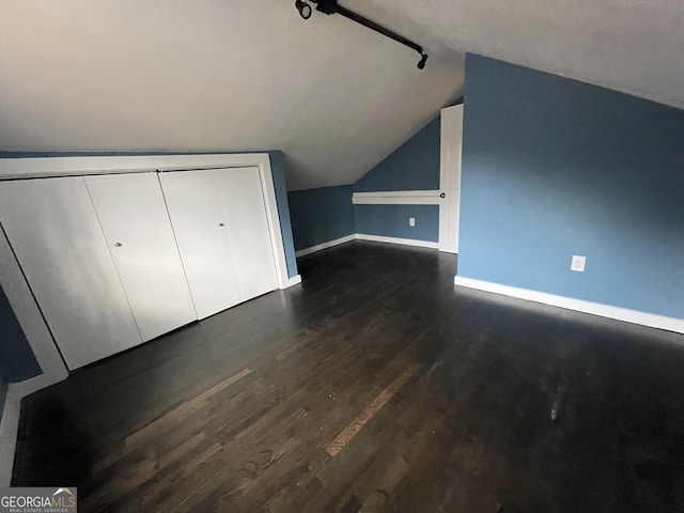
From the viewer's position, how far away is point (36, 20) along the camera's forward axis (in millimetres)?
1241

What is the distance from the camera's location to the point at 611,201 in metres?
2.10

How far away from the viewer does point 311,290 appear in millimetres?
3258

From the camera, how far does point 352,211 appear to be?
17.3ft

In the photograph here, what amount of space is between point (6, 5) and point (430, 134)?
399cm

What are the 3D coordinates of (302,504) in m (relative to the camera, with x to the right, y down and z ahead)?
(-0.16, 0.99, 1.14)

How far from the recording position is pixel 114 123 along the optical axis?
74.5 inches

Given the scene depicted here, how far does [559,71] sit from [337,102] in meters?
1.75

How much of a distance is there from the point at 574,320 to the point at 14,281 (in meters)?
4.03

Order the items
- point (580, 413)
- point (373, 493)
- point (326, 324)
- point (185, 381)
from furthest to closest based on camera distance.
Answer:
point (326, 324)
point (185, 381)
point (580, 413)
point (373, 493)

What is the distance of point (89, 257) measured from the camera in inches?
82.6

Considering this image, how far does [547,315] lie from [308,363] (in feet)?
6.60

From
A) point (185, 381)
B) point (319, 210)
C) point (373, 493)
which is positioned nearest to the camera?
point (373, 493)

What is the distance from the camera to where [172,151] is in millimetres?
2410

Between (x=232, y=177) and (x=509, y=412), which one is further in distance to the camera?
(x=232, y=177)

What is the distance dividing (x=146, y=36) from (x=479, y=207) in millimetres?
2739

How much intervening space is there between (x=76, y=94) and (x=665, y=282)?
3958 mm

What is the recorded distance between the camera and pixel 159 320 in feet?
8.18

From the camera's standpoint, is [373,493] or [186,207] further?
[186,207]

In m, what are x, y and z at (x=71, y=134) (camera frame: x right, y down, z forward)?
(-1.75, -0.79, 1.84)

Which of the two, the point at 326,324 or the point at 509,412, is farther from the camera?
the point at 326,324

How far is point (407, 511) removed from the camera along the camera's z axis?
1086 mm

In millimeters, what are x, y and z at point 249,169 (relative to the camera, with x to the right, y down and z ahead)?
(-946, -891, 2912)
